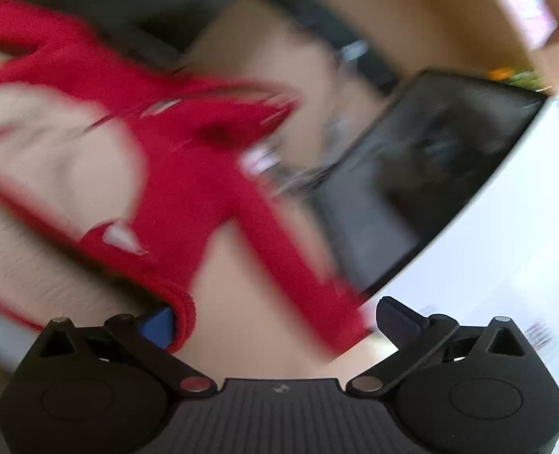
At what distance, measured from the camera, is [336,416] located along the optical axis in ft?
0.149

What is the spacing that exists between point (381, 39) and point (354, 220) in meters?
0.425

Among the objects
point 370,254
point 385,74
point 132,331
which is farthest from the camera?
point 385,74

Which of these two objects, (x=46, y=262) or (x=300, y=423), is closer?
(x=300, y=423)

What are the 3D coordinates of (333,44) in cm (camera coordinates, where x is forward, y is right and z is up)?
(51.6, 11.0, 38.2)

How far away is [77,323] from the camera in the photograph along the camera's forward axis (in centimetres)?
11.8

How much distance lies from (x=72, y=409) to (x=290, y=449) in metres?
0.043

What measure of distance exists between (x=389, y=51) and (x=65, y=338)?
721mm

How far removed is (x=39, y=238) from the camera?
0.134m

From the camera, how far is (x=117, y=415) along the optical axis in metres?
0.040

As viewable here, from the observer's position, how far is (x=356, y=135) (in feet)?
2.197

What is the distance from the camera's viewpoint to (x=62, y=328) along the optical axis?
0.225 feet

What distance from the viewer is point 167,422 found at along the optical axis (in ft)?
0.138

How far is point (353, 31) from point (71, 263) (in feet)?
2.067

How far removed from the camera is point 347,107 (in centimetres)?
61.8

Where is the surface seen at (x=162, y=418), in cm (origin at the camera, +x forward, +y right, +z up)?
(4.2, -2.2, -3.5)

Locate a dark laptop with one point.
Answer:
(426,169)

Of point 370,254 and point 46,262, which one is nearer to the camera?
point 46,262
